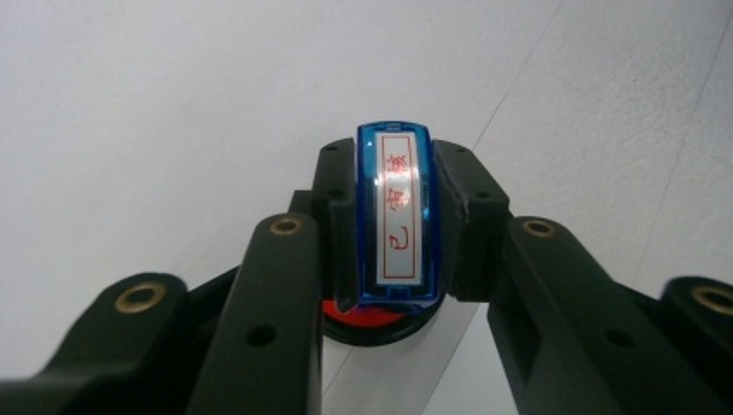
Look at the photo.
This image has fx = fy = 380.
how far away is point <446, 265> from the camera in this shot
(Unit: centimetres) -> 9.6 centimetres.
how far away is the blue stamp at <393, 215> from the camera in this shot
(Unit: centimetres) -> 10.2 centimetres.
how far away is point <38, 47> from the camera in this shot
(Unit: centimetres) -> 19.8 centimetres.
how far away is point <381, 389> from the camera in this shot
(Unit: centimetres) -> 14.6 centimetres.
